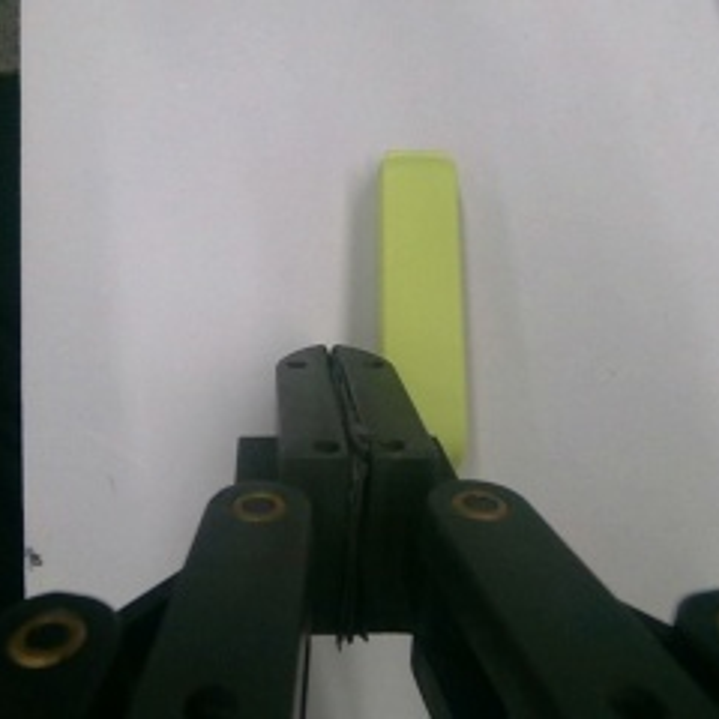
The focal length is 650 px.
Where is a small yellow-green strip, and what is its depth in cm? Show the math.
Pixel: (420, 283)
Edges: (378, 310), (462, 307)
Span in the image = √((462 − 378)² + (310 − 307)²) = 84 px
Physical span ≈ 1.4 cm
Distance from the camera = focal length × physical span ÷ span in the image = 650 × 1.4 ÷ 84 = 10.8 cm
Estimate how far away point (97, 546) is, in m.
0.110
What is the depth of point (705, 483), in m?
0.106
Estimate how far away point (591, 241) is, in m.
0.118
